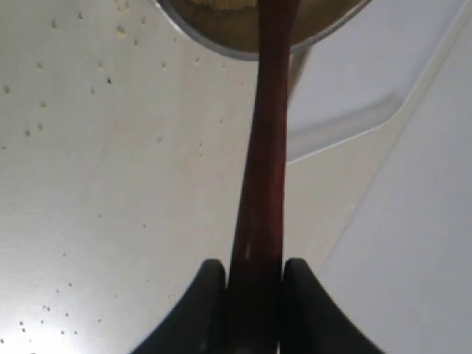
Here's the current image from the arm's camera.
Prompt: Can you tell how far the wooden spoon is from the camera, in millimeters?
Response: Around 103 mm.

